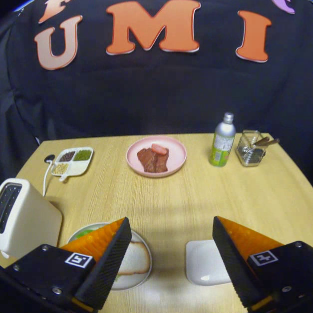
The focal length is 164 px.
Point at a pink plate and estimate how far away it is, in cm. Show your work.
Position in the image: (175, 160)
Edges: (126, 156), (186, 156)
Apparent size = 186 − 126 = 60 px
True size ≈ 20.4 cm
Distance from the camera = focal length × true size / apparent size = 164 × 20.4 / 60 = 55.8 cm
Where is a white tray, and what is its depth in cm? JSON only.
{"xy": [205, 262], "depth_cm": 26.6}
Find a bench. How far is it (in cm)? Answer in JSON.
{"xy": [167, 202], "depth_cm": 40.9}
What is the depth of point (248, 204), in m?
0.39
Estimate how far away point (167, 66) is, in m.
0.56
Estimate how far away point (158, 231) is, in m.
0.34
